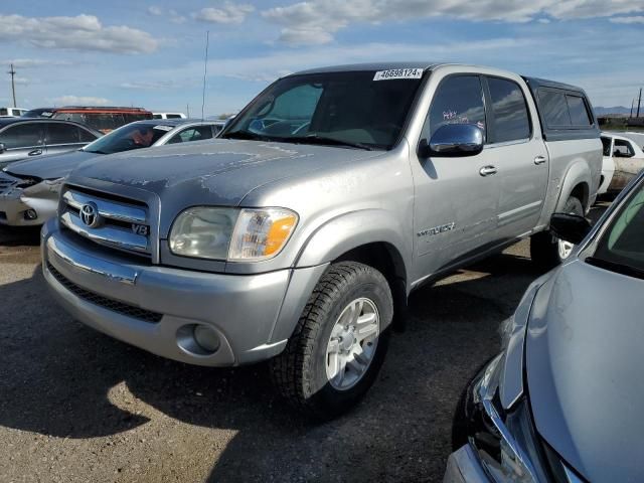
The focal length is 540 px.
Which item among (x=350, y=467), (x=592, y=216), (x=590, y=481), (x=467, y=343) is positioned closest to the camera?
(x=590, y=481)

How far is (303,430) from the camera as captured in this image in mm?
2732

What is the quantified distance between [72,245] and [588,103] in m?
5.60

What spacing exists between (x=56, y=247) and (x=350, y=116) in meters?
1.89

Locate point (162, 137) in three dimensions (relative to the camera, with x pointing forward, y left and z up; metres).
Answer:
(6.89, 2.04, 1.33)

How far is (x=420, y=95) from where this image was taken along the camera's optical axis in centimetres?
331

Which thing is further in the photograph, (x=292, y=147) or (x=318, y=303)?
(x=292, y=147)

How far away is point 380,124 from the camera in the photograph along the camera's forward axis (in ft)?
10.8

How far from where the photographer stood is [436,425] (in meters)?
2.80

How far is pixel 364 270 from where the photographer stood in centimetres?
275

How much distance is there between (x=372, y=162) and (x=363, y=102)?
0.77 meters

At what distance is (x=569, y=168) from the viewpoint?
5020 mm

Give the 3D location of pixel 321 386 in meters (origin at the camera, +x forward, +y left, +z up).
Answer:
(2.62, 0.00, -0.71)

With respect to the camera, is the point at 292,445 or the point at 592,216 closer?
the point at 292,445

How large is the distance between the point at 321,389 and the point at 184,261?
3.01 ft

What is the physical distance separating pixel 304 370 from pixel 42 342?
2.14 m

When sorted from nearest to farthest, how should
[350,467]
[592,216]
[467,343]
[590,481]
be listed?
[590,481]
[350,467]
[467,343]
[592,216]

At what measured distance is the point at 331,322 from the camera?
2.58 m

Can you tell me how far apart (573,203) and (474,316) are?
1835mm

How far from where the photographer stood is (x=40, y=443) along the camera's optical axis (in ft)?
8.50

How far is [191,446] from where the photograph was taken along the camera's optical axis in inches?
102

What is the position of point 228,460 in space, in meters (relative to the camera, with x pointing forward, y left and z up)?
(2.49, 0.43, -1.01)

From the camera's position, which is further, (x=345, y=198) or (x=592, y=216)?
(x=592, y=216)
